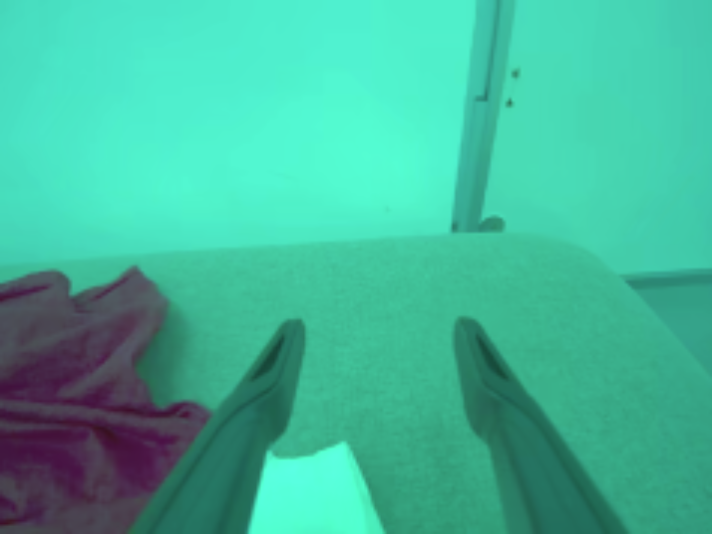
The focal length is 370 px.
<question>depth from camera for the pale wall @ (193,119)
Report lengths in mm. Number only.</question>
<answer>449</answer>
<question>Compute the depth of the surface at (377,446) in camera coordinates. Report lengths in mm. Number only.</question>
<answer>213</answer>
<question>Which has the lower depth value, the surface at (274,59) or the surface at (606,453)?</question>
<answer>surface at (606,453)</answer>
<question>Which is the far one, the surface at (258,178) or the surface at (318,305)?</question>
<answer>surface at (258,178)</answer>
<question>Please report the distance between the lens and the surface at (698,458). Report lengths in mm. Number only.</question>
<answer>201</answer>
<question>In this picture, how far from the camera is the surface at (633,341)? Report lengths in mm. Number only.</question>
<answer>273</answer>
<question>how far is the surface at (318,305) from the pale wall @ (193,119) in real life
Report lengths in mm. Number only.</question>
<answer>303</answer>
